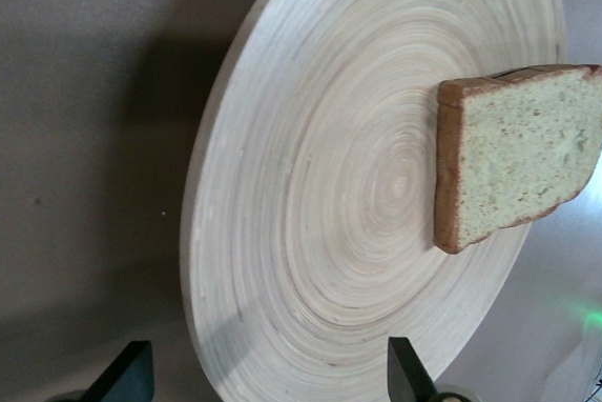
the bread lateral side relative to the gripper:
right
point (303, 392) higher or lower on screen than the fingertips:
lower
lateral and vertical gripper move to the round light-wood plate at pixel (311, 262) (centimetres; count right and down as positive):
1.8, -2.2
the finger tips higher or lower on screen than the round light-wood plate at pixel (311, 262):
lower
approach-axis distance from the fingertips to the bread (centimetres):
10.9
